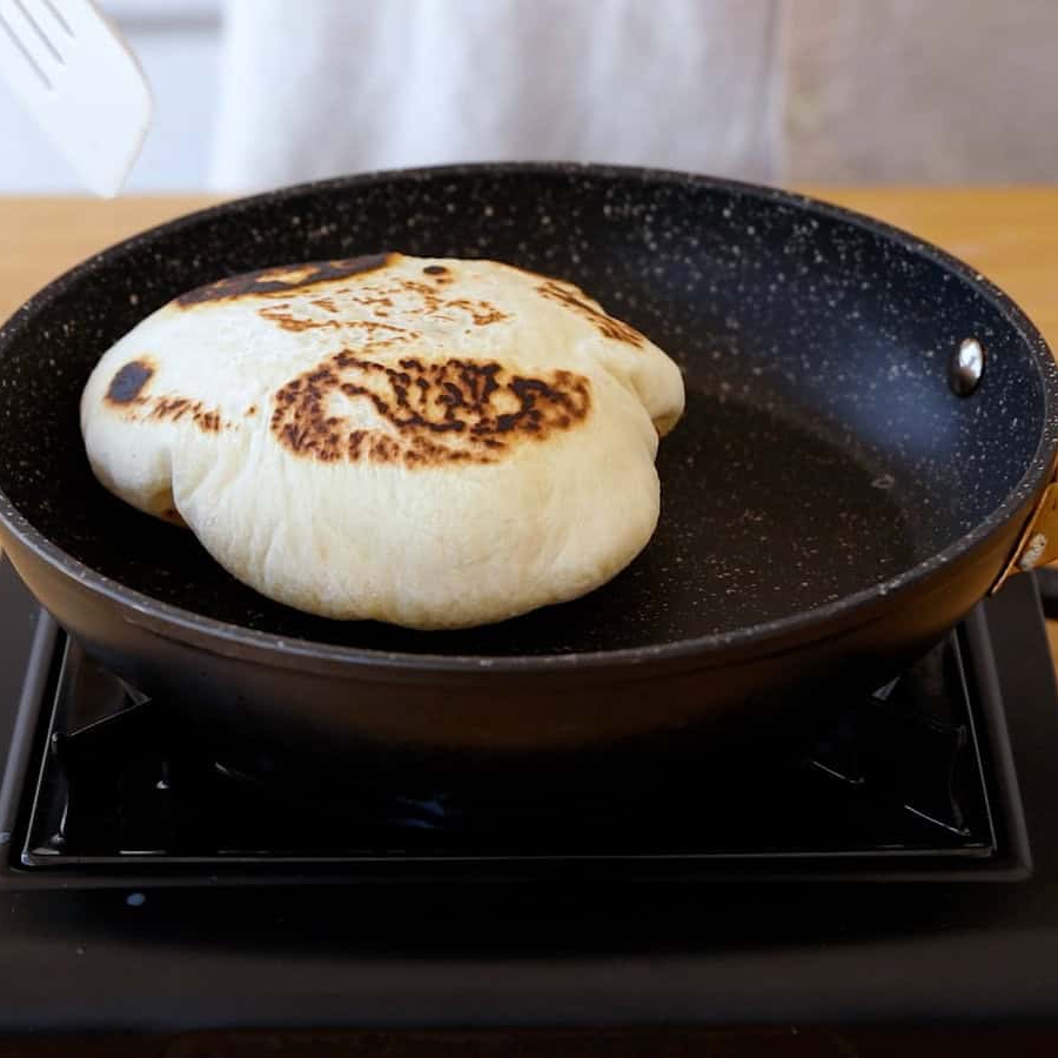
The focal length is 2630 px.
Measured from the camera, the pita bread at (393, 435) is 0.70 m away.
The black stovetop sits 0.67 m from the camera.
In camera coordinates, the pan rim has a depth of 0.61 m.
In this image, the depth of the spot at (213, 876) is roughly 0.68 m.
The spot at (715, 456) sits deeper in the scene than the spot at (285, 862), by 0.14 m.
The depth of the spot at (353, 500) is 0.69 m.
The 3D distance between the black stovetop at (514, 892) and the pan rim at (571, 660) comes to 0.09 m.
